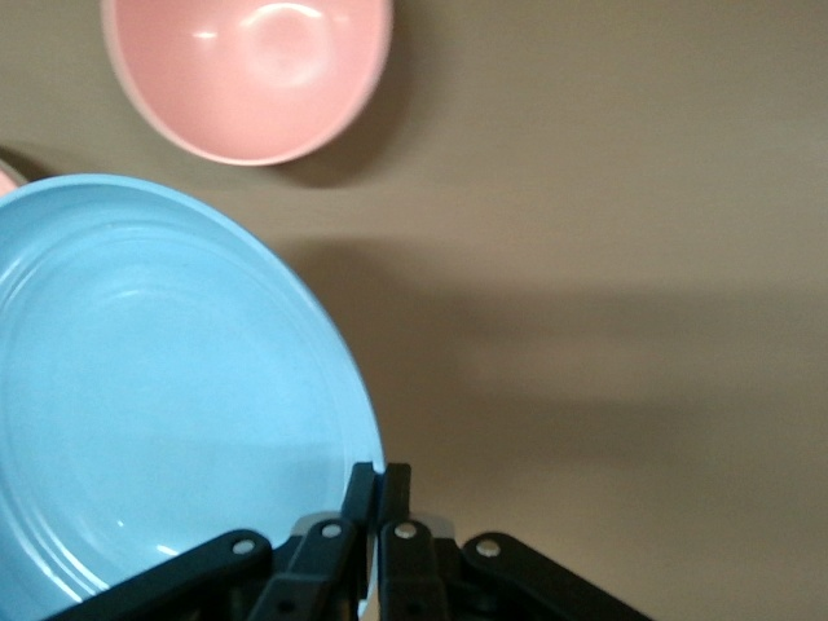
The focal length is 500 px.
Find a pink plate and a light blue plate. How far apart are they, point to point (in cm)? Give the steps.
Pink plate: pixel (249, 83), depth: about 27.6 cm
Light blue plate: pixel (185, 404), depth: about 18.2 cm
Offset across the image: about 16.1 cm
Depth offset = 27.6 - 18.2 = 9.4 cm
Total distance = sqrt(offset across the image^2 + depth offset^2) = sqrt(16.1^2 + 9.4^2) = 18.6 cm
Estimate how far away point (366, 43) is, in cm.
24.4
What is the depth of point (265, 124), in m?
0.275
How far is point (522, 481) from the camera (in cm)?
31.8
